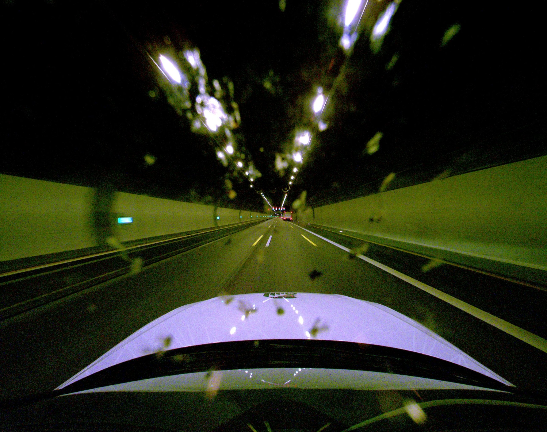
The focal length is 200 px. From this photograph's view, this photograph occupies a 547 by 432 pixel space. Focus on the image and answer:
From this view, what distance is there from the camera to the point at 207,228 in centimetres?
2634

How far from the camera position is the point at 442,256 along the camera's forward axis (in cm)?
694

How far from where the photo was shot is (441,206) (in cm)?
895

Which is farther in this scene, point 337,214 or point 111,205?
point 337,214

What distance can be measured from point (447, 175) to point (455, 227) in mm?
2092

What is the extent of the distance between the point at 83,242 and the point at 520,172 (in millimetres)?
17113

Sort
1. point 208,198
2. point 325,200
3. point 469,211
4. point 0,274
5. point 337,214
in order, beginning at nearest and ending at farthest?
point 0,274, point 469,211, point 337,214, point 208,198, point 325,200

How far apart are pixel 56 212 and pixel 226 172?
16.6m

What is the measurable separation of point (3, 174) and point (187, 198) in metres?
13.9

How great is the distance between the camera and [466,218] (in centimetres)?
776

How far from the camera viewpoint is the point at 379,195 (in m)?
14.1

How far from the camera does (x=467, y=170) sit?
7.41m

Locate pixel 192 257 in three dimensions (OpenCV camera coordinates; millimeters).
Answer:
(-3258, 1607, 7893)

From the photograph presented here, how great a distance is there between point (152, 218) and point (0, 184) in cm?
881

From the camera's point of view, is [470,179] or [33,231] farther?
[33,231]

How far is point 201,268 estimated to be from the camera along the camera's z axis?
6.11m

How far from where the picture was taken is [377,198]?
1451cm

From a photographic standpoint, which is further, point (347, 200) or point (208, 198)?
point (208, 198)

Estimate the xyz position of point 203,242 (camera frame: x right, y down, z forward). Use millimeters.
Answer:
(-4180, 1534, 11623)

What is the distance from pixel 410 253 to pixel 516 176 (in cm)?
375

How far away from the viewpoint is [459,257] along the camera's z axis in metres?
6.94

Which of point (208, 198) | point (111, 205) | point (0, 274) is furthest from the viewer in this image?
point (208, 198)

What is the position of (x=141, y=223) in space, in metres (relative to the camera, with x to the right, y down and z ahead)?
(-9.56, 0.62, 14.38)
